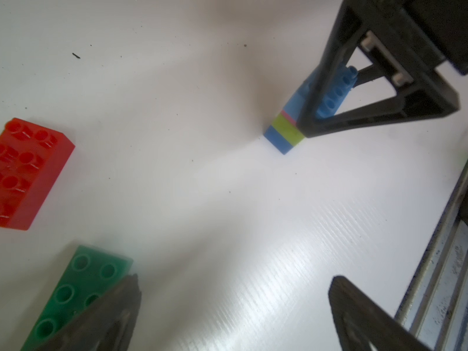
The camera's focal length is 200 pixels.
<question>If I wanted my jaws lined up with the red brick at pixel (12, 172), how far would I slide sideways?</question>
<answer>14.0 cm to the left</answer>
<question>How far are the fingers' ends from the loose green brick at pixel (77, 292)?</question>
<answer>about 9.4 cm</answer>
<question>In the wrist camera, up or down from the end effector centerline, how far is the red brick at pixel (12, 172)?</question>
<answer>3.4 cm up</answer>
